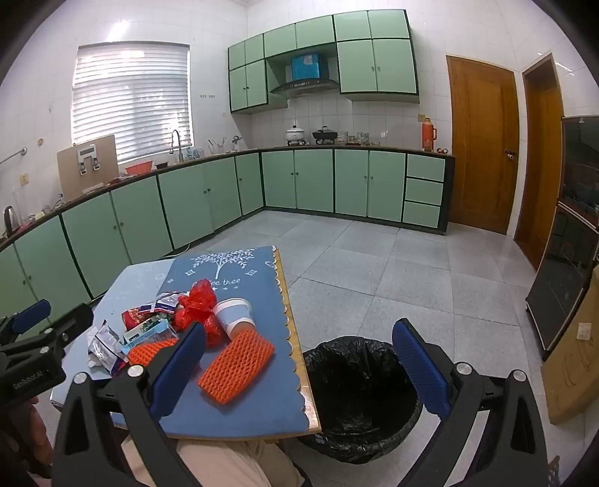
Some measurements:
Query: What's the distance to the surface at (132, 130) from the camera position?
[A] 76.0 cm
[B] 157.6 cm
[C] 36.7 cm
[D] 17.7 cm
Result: B
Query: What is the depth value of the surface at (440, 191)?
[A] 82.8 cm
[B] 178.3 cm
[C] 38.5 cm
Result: B
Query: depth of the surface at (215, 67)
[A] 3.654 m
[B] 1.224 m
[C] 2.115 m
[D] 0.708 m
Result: C
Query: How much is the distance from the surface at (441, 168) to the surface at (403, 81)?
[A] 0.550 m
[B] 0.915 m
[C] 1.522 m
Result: B
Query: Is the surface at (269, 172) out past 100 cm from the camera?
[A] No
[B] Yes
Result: B
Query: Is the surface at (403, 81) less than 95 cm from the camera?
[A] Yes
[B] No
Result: B
